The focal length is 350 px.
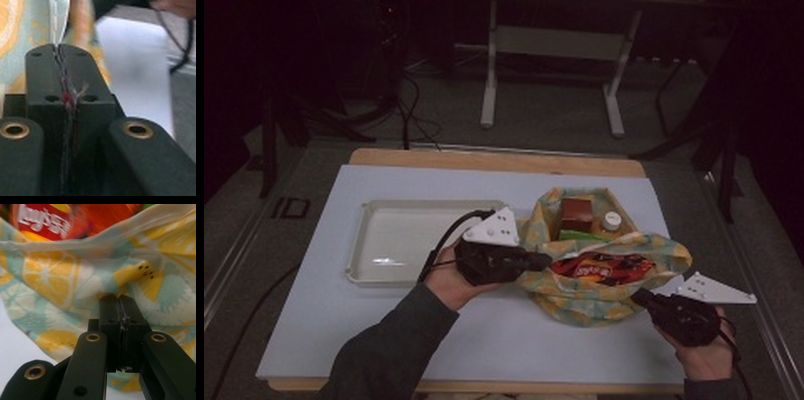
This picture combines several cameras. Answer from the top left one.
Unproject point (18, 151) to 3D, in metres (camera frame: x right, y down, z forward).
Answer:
(-0.015, 0.010, 0.066)

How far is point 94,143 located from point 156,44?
39.4 cm

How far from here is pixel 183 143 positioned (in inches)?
44.36

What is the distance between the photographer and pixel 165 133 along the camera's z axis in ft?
0.25

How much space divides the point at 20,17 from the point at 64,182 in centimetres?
6.8

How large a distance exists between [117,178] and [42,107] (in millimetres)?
22

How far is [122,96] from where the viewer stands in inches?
15.78

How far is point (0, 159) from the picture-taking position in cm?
6.3

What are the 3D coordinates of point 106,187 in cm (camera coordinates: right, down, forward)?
(0.1, 2.0, 8.4)

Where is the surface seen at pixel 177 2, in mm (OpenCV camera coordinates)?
(66, -82, 314)

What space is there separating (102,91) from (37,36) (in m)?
0.05

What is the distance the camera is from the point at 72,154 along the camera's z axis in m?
0.08

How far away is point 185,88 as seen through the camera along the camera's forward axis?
4.167 ft

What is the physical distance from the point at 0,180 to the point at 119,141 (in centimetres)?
2.5

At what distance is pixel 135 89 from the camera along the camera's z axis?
410 mm

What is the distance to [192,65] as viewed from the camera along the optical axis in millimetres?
1342

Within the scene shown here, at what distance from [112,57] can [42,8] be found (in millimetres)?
315

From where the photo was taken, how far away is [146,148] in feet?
0.23
